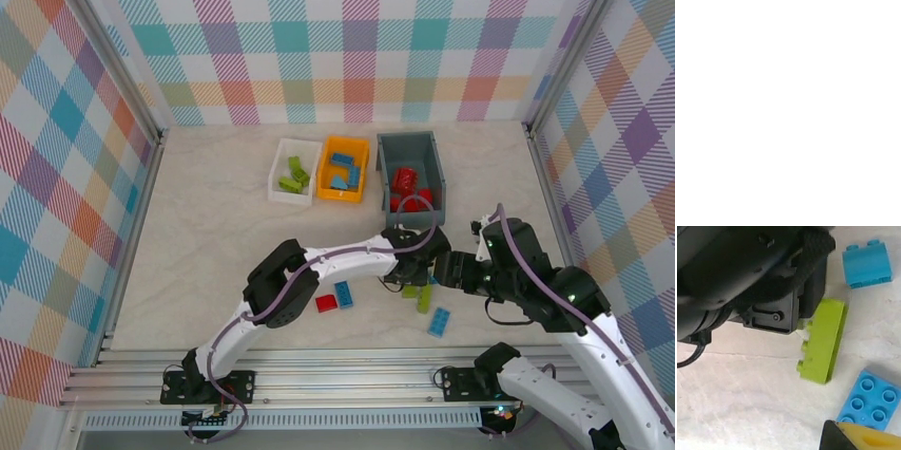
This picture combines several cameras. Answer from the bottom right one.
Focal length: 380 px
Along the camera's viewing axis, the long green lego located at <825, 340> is 296 mm out.
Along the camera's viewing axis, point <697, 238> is 109 mm out.
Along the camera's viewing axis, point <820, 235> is 130 mm out.
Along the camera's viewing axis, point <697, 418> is 353 mm out.
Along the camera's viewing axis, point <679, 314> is 163 mm out.
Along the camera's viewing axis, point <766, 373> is 337 mm out.
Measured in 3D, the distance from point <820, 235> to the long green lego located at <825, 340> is 171 mm.
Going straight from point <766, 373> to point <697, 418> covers 81 mm.
